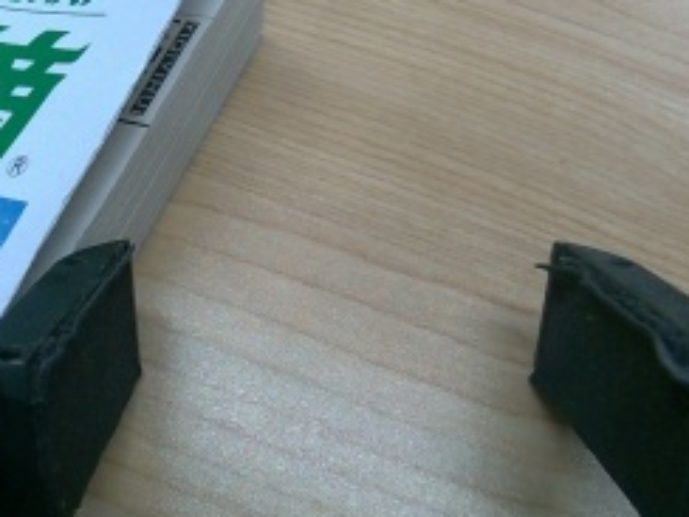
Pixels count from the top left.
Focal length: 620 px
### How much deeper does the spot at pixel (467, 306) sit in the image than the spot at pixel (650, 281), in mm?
34 mm

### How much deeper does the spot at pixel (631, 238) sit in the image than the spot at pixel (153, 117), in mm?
20 mm

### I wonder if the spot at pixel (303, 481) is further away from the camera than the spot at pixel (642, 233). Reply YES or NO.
NO

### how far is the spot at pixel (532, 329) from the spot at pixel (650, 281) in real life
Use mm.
34 mm

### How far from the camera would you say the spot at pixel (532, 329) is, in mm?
112 mm

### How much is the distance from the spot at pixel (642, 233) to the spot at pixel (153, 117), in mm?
94 mm

